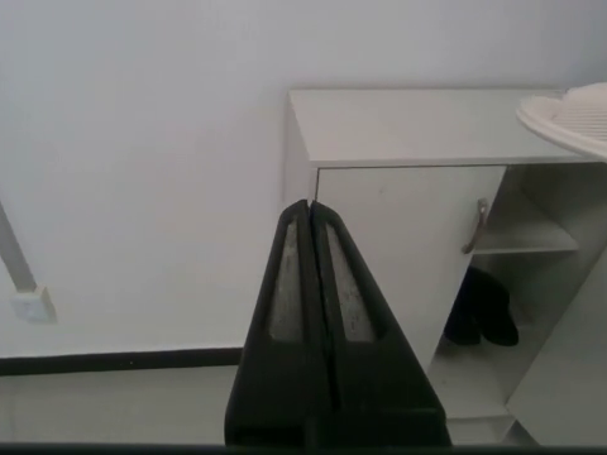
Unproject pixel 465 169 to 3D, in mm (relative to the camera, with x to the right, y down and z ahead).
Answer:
(191, -68, 500)

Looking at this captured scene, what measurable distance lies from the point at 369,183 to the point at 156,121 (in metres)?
0.397

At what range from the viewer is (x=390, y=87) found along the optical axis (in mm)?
707

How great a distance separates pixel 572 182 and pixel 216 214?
2.052 feet

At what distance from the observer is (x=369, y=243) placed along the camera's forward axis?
1.766 ft

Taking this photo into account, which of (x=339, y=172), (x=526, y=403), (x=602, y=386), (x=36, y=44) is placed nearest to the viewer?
(x=339, y=172)

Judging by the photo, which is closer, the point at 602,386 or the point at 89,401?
the point at 602,386

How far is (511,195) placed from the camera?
836 millimetres

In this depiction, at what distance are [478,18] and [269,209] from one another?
1.539 ft

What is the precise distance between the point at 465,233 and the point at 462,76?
30.7cm

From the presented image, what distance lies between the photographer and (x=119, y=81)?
63.4cm

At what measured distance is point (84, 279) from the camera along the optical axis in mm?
848

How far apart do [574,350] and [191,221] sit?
2.364 ft

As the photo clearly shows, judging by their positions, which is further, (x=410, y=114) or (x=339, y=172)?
(x=410, y=114)

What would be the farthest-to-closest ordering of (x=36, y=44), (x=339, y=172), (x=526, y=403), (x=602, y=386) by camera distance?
(x=526, y=403)
(x=602, y=386)
(x=36, y=44)
(x=339, y=172)

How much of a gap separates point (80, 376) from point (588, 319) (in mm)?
1097

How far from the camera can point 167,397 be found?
38.75 inches

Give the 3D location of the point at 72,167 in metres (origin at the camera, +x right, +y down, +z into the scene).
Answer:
(-0.405, -0.106, 0.702)

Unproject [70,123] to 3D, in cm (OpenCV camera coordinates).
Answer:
(-38.4, -17.2, 65.7)

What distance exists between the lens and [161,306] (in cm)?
92.1

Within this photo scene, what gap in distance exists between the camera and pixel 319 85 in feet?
2.244

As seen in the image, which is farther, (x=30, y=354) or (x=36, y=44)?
(x=30, y=354)

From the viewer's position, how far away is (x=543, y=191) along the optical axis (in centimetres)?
79.1
